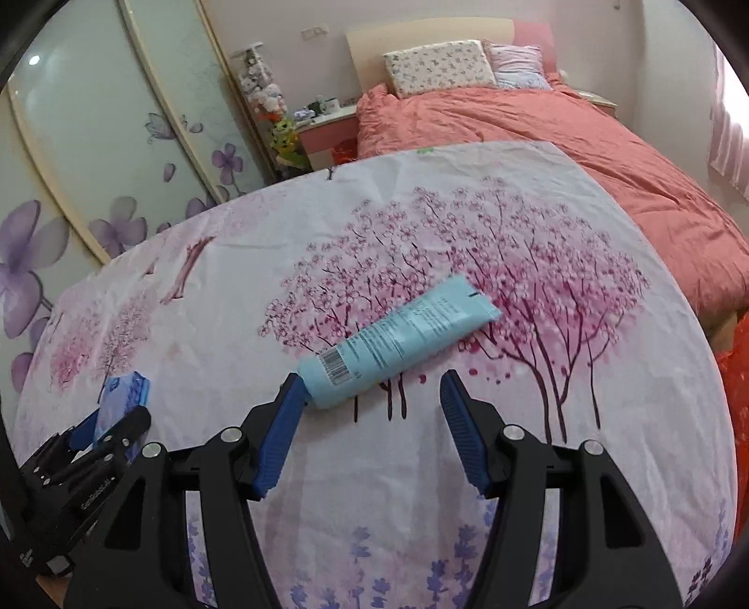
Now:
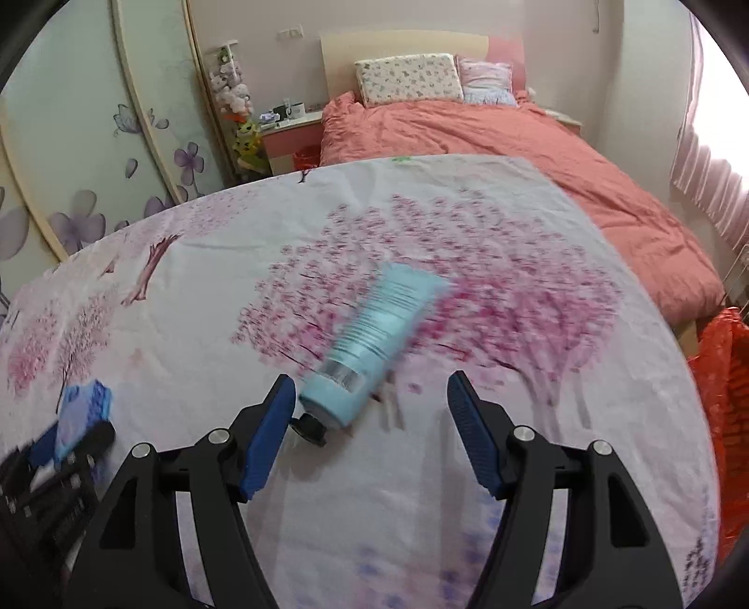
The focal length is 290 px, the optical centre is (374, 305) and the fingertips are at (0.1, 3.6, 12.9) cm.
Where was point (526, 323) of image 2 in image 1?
[540, 314]
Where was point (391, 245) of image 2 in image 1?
[409, 238]
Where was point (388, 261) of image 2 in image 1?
[405, 254]
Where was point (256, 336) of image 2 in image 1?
[280, 328]
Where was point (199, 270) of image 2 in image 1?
[231, 269]
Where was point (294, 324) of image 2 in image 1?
[314, 317]
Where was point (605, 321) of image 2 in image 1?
[626, 312]
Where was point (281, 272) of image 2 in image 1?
[305, 268]
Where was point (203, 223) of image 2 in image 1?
[236, 224]
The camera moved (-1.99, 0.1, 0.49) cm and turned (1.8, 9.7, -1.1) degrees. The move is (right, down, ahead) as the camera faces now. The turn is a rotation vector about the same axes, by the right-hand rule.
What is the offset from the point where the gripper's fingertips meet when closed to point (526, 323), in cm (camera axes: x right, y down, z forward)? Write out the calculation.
In image 1: (540, 314)
Lens distortion: noticeable, but triangulation still works here
Without the rotation = (540, 314) rotated by (-1.8, -9.7, 1.1) degrees = (480, 325)
Parallax in x = 480 - 526 = -46 px
Pixels from centre = 480 - 374 = 106 px
Depth = (focal length × move right - pixels from centre × move ahead) / parallax = (290 × (-1.99) - 106 × 0.49) / (-46) = (-577.1 - 51.94) / (-46) = -629.04 / (-46) = 13.7 cm
Right of the camera ≈ 8.0 cm
Down from the camera ≈ 1.0 cm
Offset = (right, down, depth) - fingertips = (8.0, 1.0, 13.7) - (0.1, 3.6, 12.9) = (7.9, -2.6, 0.8) cm
Would the fingertips close on that exact spot? no
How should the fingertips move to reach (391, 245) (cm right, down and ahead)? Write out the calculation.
In image 1: (409, 238)
Lens distortion: small
Without the rotation = (409, 238) rotated by (-1.8, -9.7, 1.1) degrees = (361, 248)
Parallax in x = 361 - 391 = -30 px
Pixels from centre = 361 - 374 = -13 px
Depth = (focal length × move right - pixels from centre × move ahead) / parallax = (290 × (-1.99) - (-13) × 0.49) / (-30) = (-577.1 - (-6.37)) / (-30) = -570.73 / (-30) = 19.0 cm
Right of the camera = (x - centre x) × depth / focal length = (391 - 374) × 19.0 / 290 = 1.1 cm
Down from the camera = (y - centre y) × depth / focal length = (245 - 305) × 19.0 / 290 = -3.9 cm
Offset = (right, down, depth) - fingertips = (1.1, -3.9, 19.0) - (0.1, 3.6, 12.9) = (1.0, -7.5, 6.1) cm
Would the fingertips close on that exact spot? no
